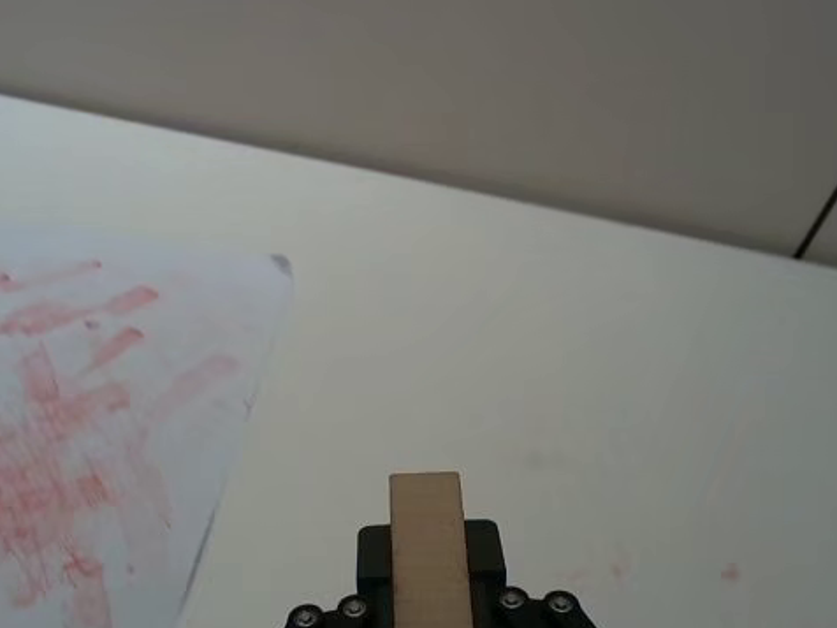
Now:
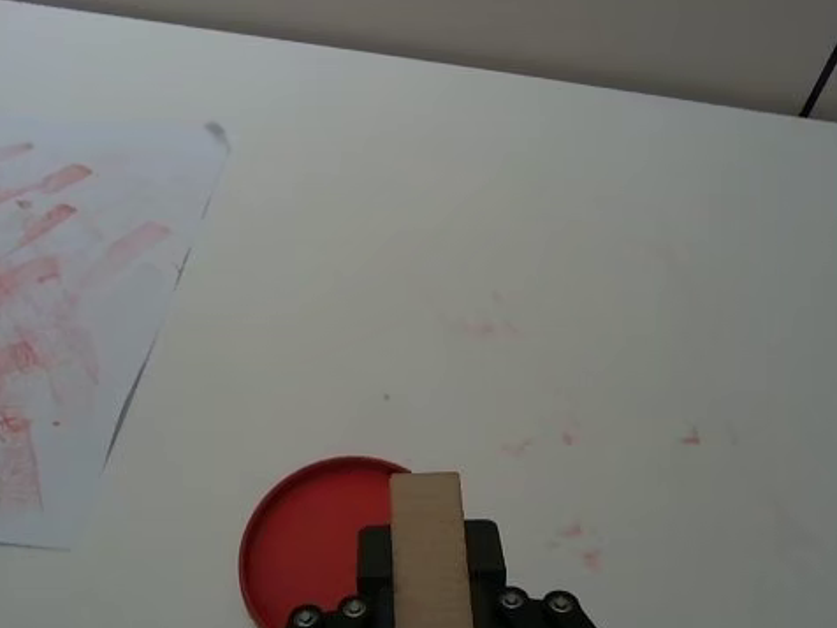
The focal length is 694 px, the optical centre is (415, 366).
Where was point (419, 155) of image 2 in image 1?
[476, 299]
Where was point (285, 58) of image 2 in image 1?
[344, 190]
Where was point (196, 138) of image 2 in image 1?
[261, 267]
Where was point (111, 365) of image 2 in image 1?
[183, 505]
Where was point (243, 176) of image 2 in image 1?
[309, 311]
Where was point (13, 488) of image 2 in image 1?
out of view
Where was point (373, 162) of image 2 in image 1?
[433, 304]
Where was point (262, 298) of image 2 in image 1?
[332, 441]
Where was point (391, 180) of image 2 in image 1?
[451, 323]
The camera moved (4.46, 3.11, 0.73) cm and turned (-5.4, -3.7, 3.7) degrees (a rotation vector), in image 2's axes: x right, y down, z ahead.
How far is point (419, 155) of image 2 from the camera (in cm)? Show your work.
Match in image 1: (476, 299)
Lens distortion: small
Without the rotation = (476, 299) rotated by (5.4, 3.7, -3.7) degrees = (516, 226)
Disparity in x = 516 - 419 = 97 px
Pixels from centre = 516 - 415 = 101 px
Depth = (focal length * move right - pixels from centre * move ahead) / disparity = (694 * 4.46 - 101 * 0.73) / 97 = (3095.24 - 73.73) / 97 = 3021.51 / 97 = 31.1 cm
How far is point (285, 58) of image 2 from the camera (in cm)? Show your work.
Match in image 1: (344, 190)
Lens distortion: small
Without the rotation = (344, 190) rotated by (5.4, 3.7, -3.7) degrees = (374, 123)
Disparity in x = 374 - 285 = 89 px
Pixels from centre = 374 - 415 = -41 px
Depth = (focal length * move right - pixels from centre * move ahead) / disparity = (694 * 4.46 - (-41) * 0.73) / 89 = (3095.24 - (-29.93)) / 89 = 3125.17 / 89 = 35.1 cm
